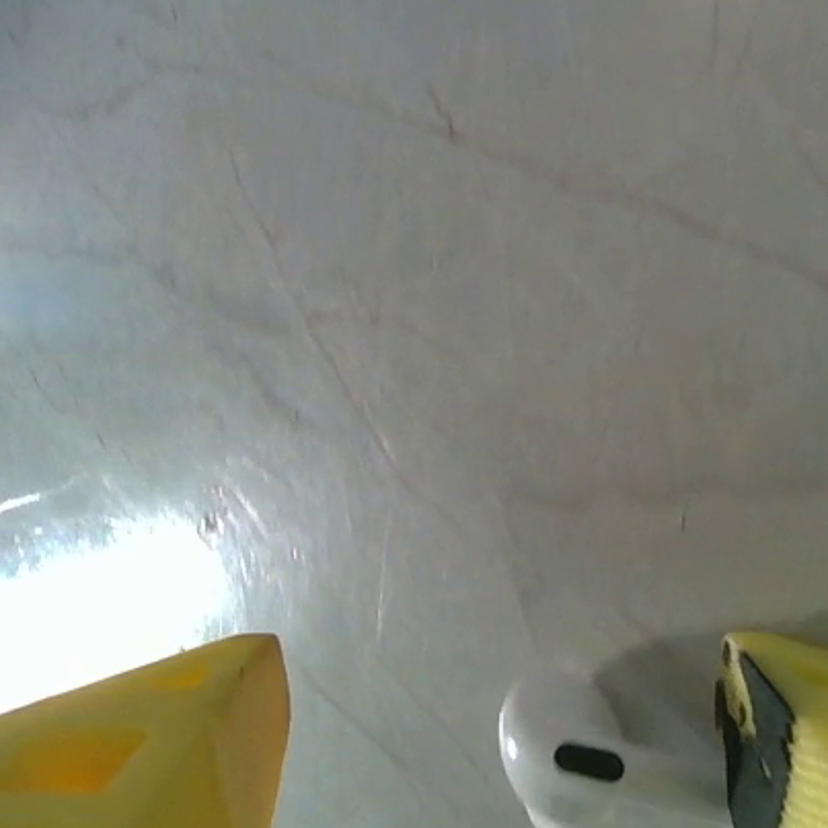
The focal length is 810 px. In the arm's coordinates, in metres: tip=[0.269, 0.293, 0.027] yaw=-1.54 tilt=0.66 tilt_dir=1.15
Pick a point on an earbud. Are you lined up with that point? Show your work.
Earbud: pixel (568, 759)
Spot straight below the gripper: (571, 618)
Offset right in the picture ≈ 0.001 m
Offset up in the picture ≈ -0.019 m
Picture right, in the arm's axes = (cos(yaw), sin(yaw)) = (cos(-1.54), sin(-1.54)) = (0.031, -1.000)
Picture up, in the arm's axes = (-sin(yaw), cos(yaw)) = (1.000, 0.031)
Move = offset right · picture right + offset up · picture up = 0.001 · (0.031, -1.000) + (-0.019) · (1.000, 0.031) = (-0.019, -0.002) m
Target = tip + move = (0.269, 0.293) + (-0.019, -0.002) = (0.250, 0.291) m
Length of the move = √((-0.019)² + (-0.002)²) = 0.019 m
Lined up (within 0.02 m)? 0.019 < 0.02, so yes
